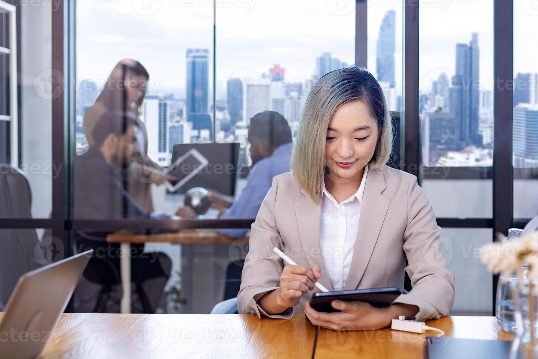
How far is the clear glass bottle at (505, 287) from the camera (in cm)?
126.8
